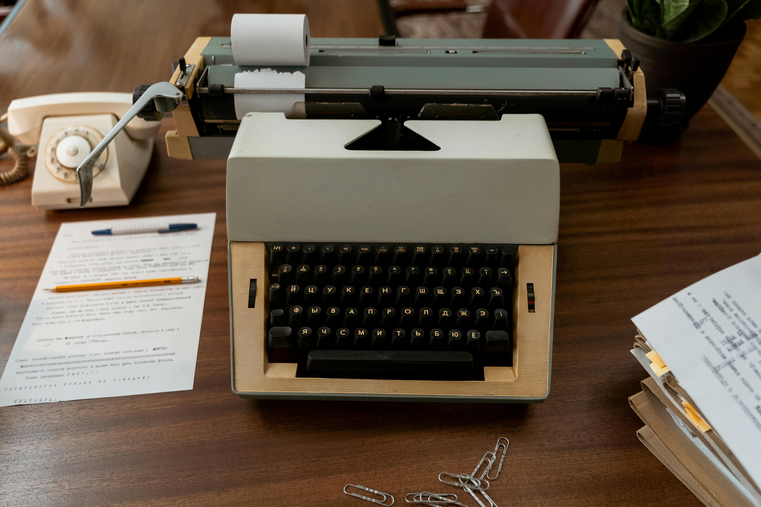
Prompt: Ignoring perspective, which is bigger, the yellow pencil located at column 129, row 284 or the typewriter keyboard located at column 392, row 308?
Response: the typewriter keyboard

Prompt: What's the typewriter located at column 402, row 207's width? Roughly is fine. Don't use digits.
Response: fifty centimetres

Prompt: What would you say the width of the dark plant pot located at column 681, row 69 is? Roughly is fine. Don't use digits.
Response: twenty centimetres

